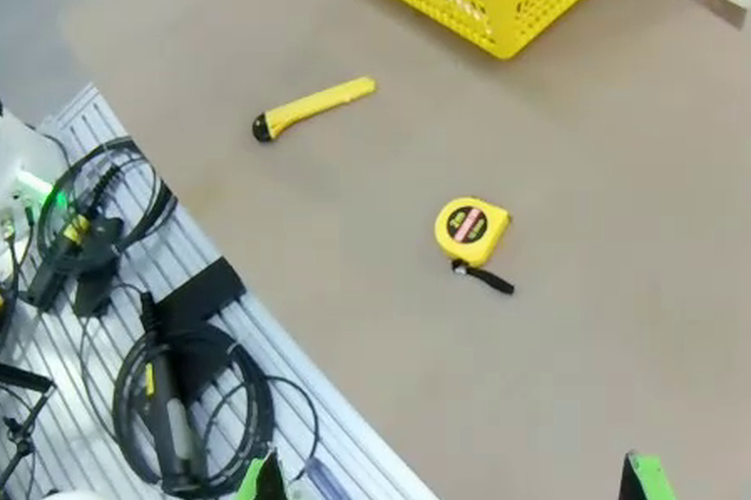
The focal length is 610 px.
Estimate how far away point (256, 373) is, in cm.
70.0
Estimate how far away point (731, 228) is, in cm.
53.8
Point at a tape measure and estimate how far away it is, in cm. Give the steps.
Location: (470, 224)
Opposite edges: (470, 197), (476, 277)
Apparent size = √((476 - 470)² + (277 - 197)²) = 80 px
Real size ≈ 7.6 cm
Depth = focal length × real size / apparent size = 610 × 7.6 / 80 = 58.0 cm
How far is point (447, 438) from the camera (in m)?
0.513
